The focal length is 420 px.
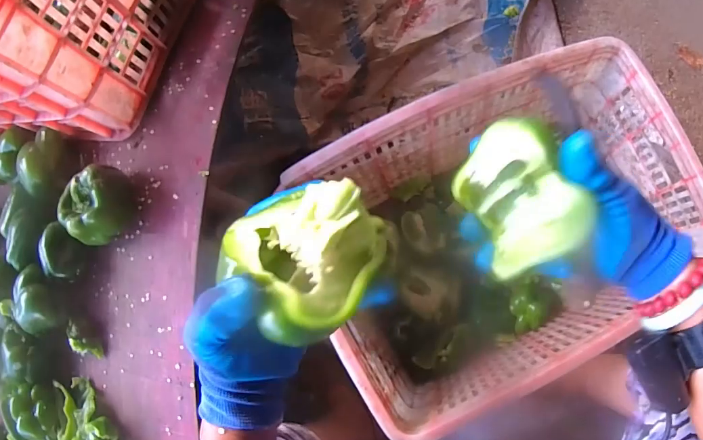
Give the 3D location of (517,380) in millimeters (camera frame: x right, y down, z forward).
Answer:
(184, 182, 420)

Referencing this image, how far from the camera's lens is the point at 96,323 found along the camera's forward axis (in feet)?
1.475

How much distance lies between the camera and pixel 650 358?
0.225m

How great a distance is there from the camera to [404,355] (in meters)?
0.660

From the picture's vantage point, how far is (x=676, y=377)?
0.220 m

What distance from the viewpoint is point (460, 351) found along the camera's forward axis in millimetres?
636

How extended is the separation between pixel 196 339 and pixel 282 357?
2.82 inches

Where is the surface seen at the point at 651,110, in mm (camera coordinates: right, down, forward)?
(386, -167, 444)

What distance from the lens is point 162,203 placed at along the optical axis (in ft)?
1.483

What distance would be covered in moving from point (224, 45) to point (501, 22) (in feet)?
1.901

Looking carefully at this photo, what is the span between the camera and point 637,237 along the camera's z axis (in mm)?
229

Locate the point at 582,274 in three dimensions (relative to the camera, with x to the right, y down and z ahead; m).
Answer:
(0.164, 0.036, 0.264)

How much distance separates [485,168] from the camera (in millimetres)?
258

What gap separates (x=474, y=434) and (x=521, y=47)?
760mm

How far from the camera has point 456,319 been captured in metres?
0.652
